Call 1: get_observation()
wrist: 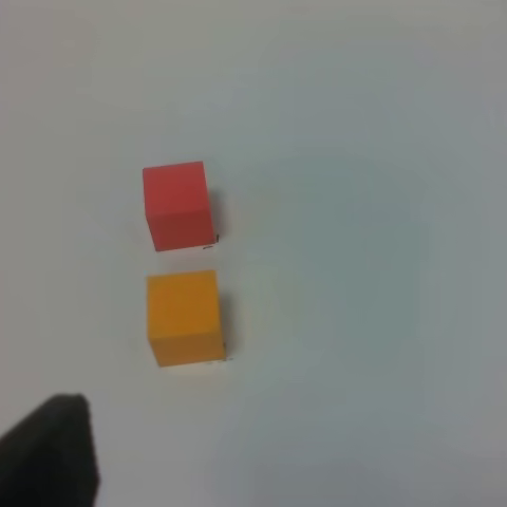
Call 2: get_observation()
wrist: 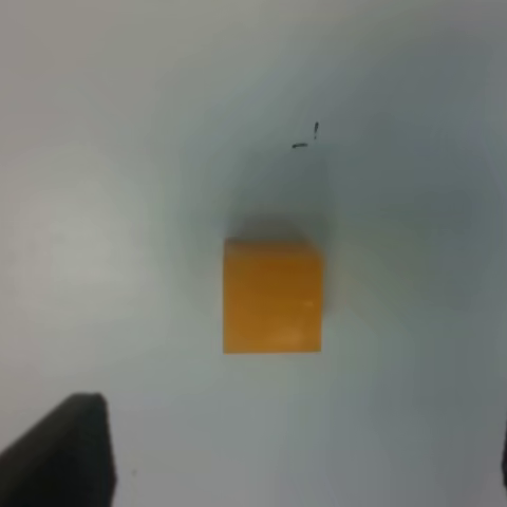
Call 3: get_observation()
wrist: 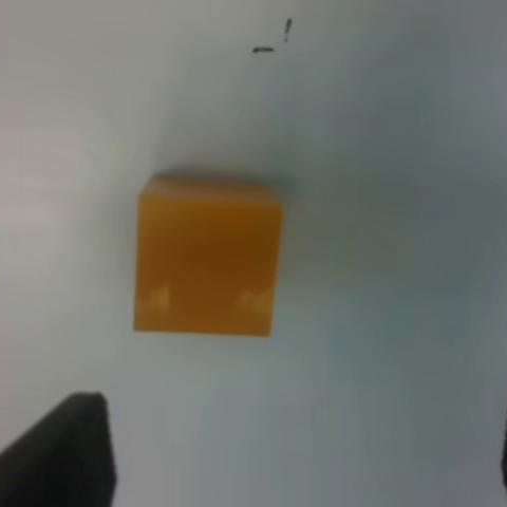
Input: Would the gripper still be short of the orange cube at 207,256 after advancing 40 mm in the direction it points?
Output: yes
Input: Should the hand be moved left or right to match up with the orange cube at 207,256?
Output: left
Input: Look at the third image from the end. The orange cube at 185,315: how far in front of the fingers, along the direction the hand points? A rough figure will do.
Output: 216 mm
